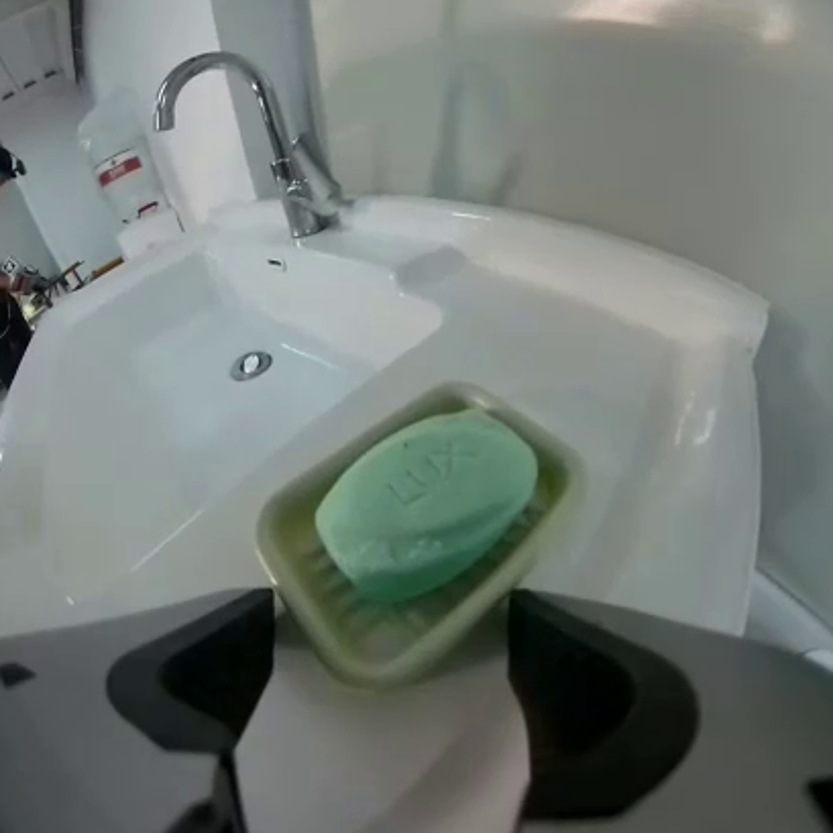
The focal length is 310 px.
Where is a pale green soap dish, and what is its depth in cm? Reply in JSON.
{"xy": [367, 640], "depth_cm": 9.5}
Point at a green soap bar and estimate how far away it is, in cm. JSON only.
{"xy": [440, 489], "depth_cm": 10.7}
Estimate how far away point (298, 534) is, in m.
0.120
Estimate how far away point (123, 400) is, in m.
0.443
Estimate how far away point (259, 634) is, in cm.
7.4
